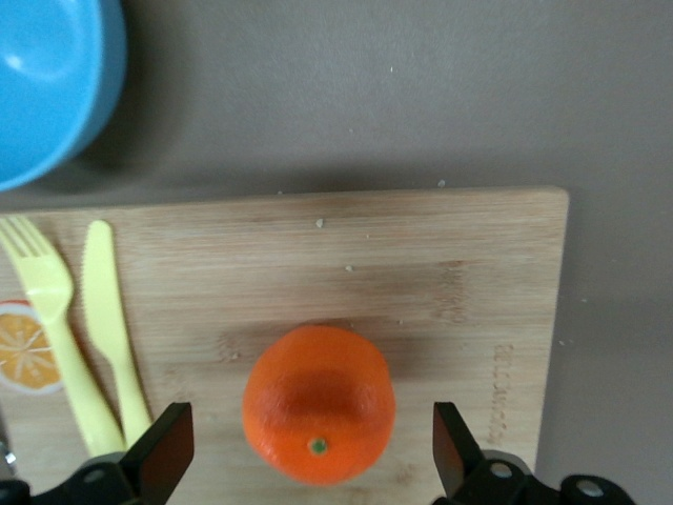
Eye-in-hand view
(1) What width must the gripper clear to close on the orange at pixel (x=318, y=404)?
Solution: I'd put it at 6.9 cm.
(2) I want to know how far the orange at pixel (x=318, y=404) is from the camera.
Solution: Maybe 17.1 cm.
